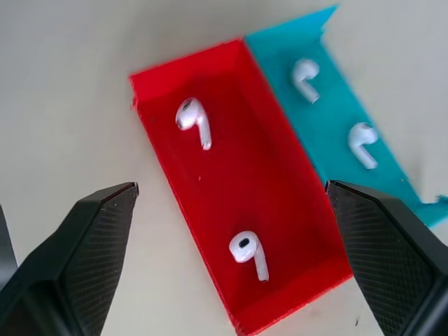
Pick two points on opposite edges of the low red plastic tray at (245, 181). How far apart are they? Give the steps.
Physical size ≈ 9.1 cm
Opposite edges: (181, 210), (305, 155)
Size in the image = √((305 − 181)² + (210 − 155)²) = 136 px
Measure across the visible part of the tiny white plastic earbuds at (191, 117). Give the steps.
Physical size ≈ 2.9 cm
Opposite edges: (179, 106), (210, 133)
Size in the image = √((210 − 179)² + (133 − 106)²) = 41 px
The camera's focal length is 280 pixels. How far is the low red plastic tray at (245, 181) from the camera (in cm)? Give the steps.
Depth = focal length × physical size / size in the image = 280 × 9.1 / 136 = 18.7 cm
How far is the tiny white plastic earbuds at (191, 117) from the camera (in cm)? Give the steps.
Depth = focal length × physical size / size in the image = 280 × 2.9 / 41 = 19.8 cm
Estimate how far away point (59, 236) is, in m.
0.063
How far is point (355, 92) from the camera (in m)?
0.232
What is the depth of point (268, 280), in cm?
17.7
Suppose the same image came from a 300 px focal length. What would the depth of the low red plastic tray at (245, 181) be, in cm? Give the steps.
Depth = focal length × physical size / size in the image = 300 × 9.1 / 136 = 20.1 cm
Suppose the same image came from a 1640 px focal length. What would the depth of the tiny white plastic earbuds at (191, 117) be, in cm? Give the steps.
Depth = focal length × physical size / size in the image = 1640 × 2.9 / 41 = 116.0 cm
